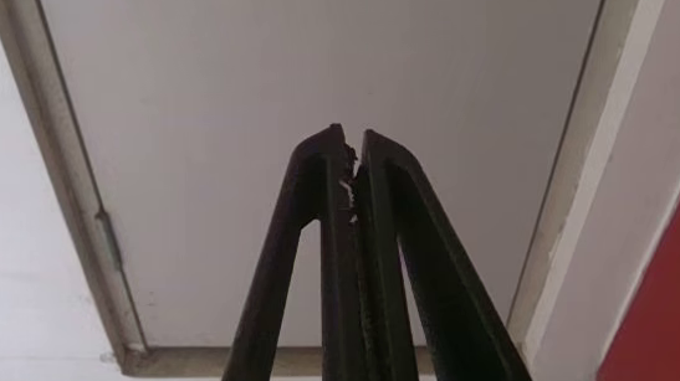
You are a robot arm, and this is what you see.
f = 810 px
Pixel (x=107, y=173) is how far from the camera? Reply in plain English.
From where the picture was taken, pixel (x=107, y=173) is about 87.4 cm away.

How far back from the lens is pixel (x=97, y=318)? Reply in plain English.
The picture puts pixel (x=97, y=318) at a depth of 102.0 cm.

Seen from the camera, which is farther off, pixel (x=533, y=273) or pixel (x=556, y=50)? Reply in plain English.
Of pixel (x=533, y=273) and pixel (x=556, y=50), the one farther from the camera is pixel (x=533, y=273).

How far does the camera sit from pixel (x=226, y=292)? Reply in plain English.
The distance between the lens and pixel (x=226, y=292) is 103.8 cm.

How distant is pixel (x=623, y=308) from pixel (x=107, y=173)? Reply in plain English.
Measured point to point, pixel (x=107, y=173) and pixel (x=623, y=308) are 63.6 cm apart.

